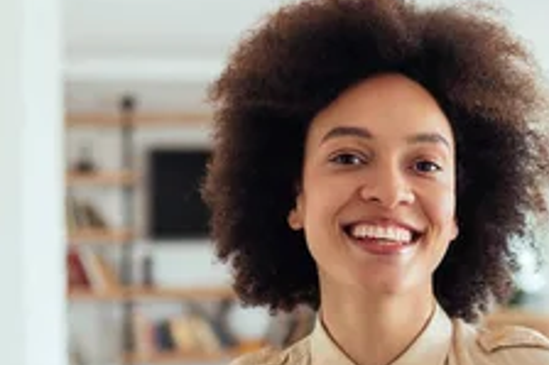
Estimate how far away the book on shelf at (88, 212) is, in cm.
864.8
